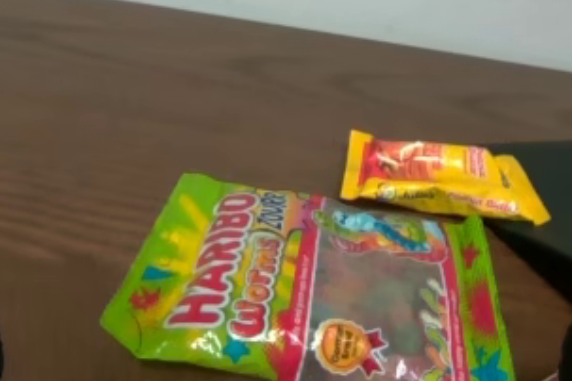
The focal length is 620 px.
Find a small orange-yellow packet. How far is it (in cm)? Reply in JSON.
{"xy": [429, 178], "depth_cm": 37.6}
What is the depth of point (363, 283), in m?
0.305
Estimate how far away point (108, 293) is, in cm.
30.4
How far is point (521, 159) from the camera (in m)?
0.455
